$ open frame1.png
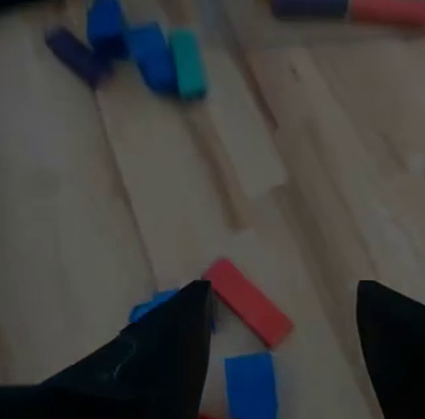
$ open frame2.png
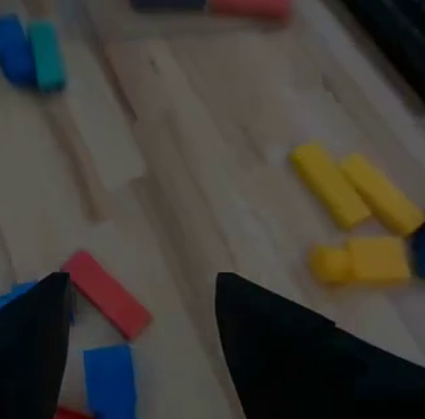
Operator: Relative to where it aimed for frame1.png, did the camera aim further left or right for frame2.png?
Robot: right
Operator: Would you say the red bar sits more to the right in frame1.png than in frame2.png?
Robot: yes
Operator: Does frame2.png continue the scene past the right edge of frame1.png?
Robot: yes
